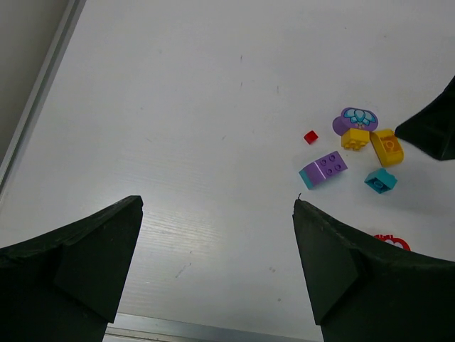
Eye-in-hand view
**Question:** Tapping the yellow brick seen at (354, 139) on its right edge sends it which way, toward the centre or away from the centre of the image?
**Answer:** toward the centre

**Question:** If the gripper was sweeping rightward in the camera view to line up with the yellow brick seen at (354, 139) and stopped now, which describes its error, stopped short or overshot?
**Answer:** stopped short

